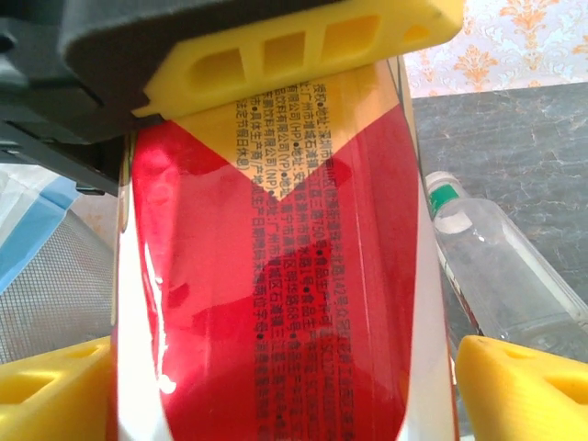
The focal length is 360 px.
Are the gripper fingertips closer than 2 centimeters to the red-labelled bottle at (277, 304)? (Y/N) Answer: N
